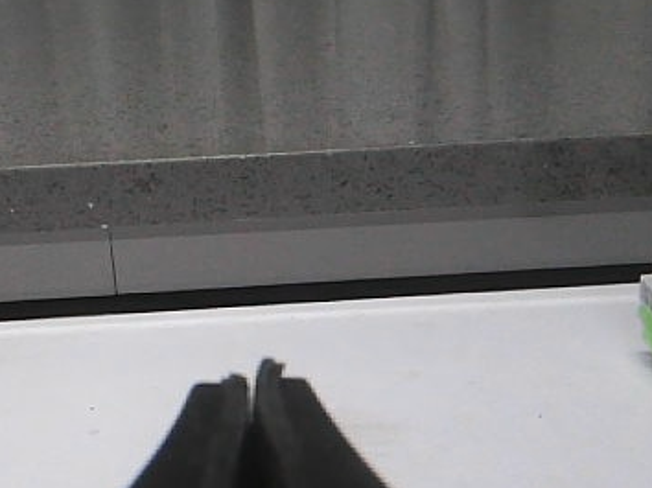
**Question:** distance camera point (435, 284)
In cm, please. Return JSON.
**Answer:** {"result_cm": 56.0}

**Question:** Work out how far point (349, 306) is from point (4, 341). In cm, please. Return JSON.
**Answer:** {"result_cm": 20.2}

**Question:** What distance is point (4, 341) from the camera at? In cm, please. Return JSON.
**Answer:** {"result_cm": 50.5}

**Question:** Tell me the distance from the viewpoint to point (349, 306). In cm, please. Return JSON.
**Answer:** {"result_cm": 54.2}

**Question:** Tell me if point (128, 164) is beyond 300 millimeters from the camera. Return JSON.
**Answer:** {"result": true}

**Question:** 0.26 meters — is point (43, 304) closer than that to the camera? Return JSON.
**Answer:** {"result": false}

